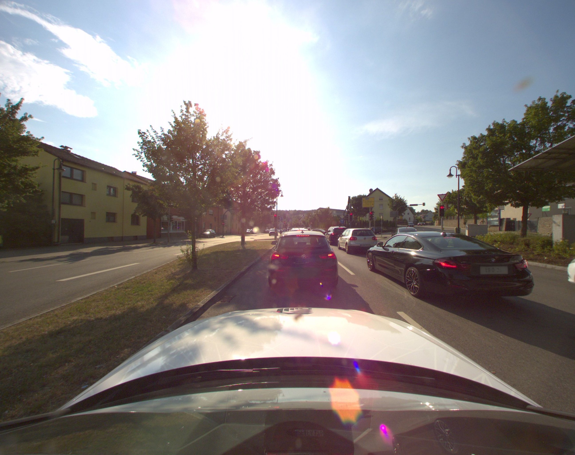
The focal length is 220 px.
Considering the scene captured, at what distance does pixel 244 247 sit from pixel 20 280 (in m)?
10.5

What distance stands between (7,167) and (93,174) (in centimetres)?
1064

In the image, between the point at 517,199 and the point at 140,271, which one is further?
the point at 517,199

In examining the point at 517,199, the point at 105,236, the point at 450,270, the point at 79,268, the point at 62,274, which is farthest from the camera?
the point at 105,236

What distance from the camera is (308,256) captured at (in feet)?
16.3

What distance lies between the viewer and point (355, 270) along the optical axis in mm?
7543

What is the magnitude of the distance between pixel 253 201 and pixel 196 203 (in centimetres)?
854

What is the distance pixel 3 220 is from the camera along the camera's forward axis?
584 inches

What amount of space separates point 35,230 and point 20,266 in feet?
32.3

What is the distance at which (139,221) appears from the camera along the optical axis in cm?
2691

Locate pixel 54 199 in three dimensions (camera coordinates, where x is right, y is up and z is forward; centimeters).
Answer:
(-1900, 209, 1727)

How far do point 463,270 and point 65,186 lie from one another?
26535 millimetres

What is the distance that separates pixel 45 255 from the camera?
13.0 metres

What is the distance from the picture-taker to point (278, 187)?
17.3 metres

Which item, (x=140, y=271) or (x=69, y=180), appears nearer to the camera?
(x=140, y=271)

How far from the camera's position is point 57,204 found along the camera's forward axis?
17468 millimetres

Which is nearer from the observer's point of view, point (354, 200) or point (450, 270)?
point (450, 270)

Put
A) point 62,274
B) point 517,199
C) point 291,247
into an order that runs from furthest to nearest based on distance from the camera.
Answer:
point 517,199 > point 62,274 > point 291,247

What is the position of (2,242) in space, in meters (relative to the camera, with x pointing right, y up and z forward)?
(-19.22, -1.04, 14.29)

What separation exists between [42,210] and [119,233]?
7372 mm

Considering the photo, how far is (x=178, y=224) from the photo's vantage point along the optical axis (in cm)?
3763

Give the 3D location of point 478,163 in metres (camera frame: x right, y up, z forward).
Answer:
(11.41, 3.79, 13.14)

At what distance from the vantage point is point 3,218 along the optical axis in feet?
47.6
